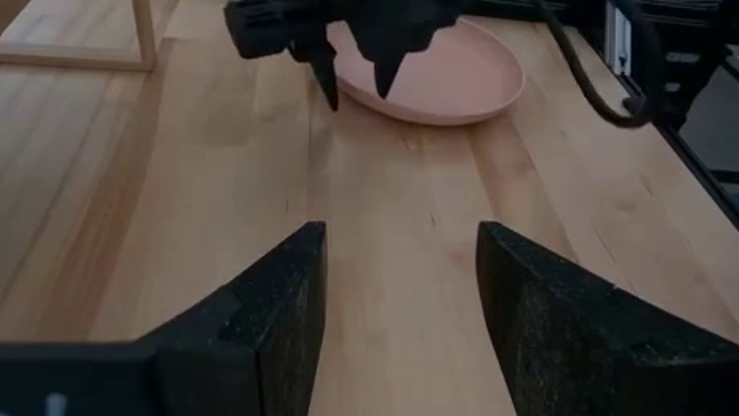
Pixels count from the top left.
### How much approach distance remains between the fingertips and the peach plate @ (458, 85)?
About 398 millimetres

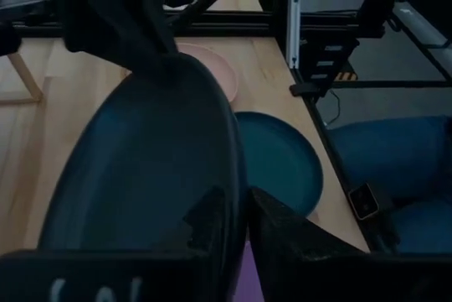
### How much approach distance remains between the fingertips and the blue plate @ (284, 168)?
About 295 millimetres

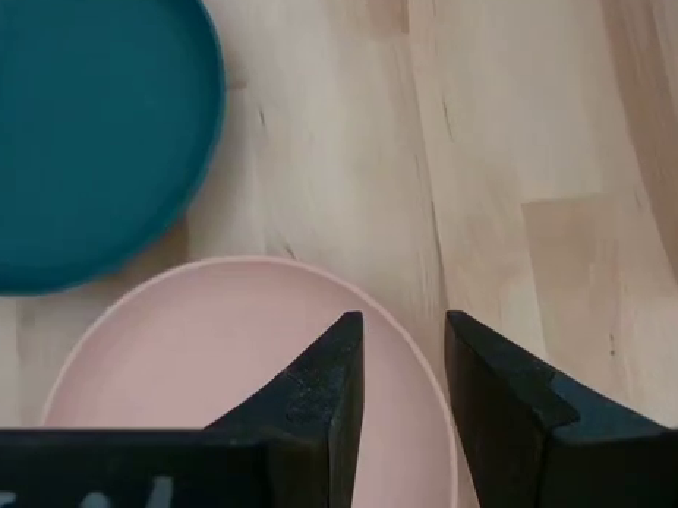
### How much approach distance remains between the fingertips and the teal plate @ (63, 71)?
About 183 millimetres

